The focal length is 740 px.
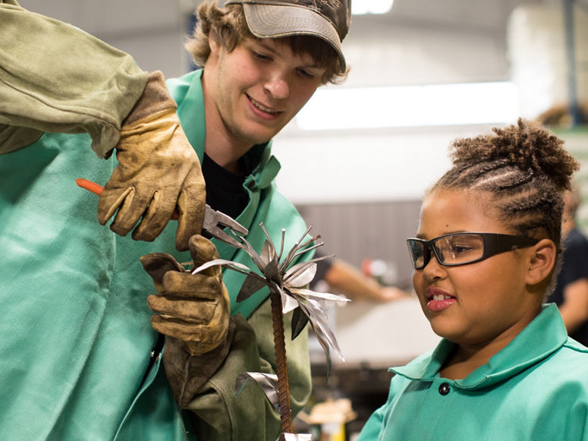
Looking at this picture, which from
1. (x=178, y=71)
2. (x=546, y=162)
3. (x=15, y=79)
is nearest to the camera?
(x=15, y=79)

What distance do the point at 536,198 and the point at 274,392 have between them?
0.49 meters

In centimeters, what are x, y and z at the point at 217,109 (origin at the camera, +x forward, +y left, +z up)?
(129, 13, 19)

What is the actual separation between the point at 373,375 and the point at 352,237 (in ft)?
22.9

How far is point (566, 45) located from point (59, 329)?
8.47 meters

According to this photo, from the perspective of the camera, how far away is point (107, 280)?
45.2 inches

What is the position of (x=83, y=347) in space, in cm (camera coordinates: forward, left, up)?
(109, 32, -19)

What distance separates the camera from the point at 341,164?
412 inches

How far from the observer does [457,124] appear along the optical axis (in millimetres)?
10397

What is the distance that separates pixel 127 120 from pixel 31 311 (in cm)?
31

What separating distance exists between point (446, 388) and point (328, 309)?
1673 mm

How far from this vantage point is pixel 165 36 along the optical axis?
10143 millimetres

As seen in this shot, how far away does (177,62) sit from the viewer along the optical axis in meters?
9.99

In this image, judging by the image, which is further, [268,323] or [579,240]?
[579,240]

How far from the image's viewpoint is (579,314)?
3066mm

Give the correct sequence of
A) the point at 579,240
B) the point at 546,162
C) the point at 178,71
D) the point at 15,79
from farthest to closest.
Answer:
the point at 178,71
the point at 579,240
the point at 546,162
the point at 15,79

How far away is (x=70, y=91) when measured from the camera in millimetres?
994

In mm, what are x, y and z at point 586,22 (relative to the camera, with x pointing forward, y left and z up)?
(8719, -3325, 2254)

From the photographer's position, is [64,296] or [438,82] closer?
[64,296]

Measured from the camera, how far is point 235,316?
1228 mm

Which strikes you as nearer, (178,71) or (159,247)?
(159,247)

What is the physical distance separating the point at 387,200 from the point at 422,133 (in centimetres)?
106

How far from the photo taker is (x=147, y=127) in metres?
1.02
